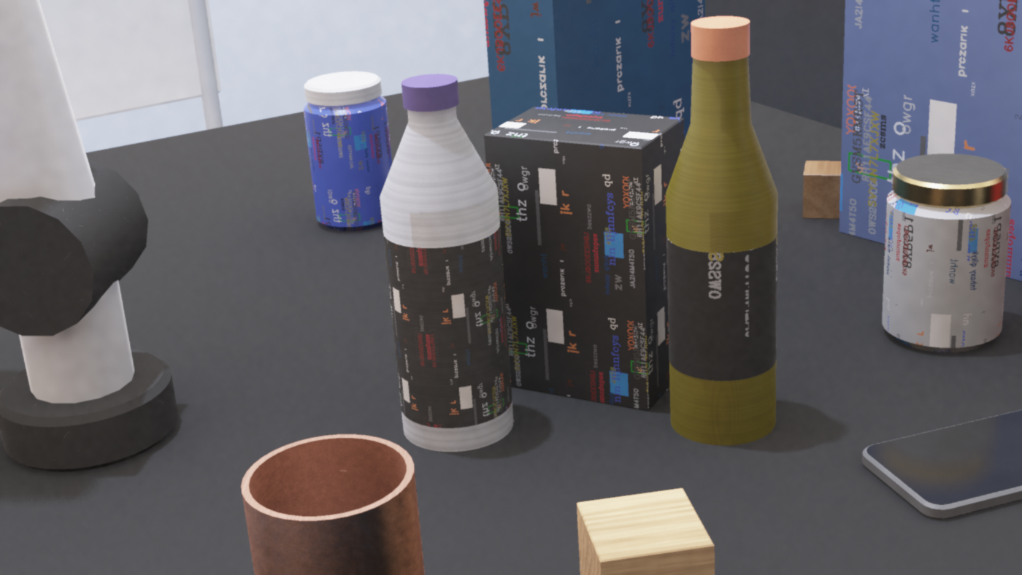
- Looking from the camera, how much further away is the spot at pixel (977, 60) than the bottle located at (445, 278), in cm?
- 19.3 centimetres
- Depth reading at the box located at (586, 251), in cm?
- 81.2 centimetres
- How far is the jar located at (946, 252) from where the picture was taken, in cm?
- 85.1 centimetres
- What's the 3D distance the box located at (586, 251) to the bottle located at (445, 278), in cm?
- 9.5 centimetres
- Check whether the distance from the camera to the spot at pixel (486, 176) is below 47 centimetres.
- no
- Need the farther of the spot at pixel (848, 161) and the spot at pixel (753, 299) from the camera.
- the spot at pixel (848, 161)
